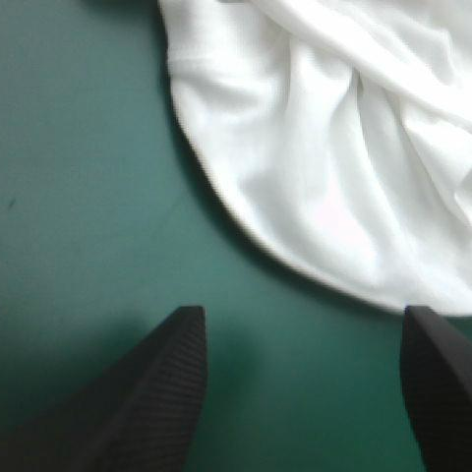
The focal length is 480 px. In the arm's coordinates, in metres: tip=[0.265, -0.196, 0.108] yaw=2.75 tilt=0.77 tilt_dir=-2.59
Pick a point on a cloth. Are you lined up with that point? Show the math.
Cloth: pixel (417, 151)
Spot straight below the gripper: (252, 338)
Offset right in the picture ≈ 0.053 m
Offset up in the picture ≈ 0.062 m
Picture right, in the arm's axes = (cos(yaw), sin(yaw)) = (cos(2.75), sin(2.75)) = (-0.924, 0.382)
Picture up, in the arm's axes = (-sin(yaw), cos(yaw)) = (-0.382, -0.924)
Move = offset right * picture right + offset up * picture up = 0.053 * (-0.924, 0.382) + 0.062 * (-0.382, -0.924) = (-0.073, -0.037) m
New position = tip + move = (0.265, -0.196) + (-0.073, -0.037) = (0.192, -0.233) m
Length of the move = sqrt((-0.073)^2 + (-0.037)^2) = 0.082 m
Lined up (within 0.02 m)? 0.082 >= 0.02, so no
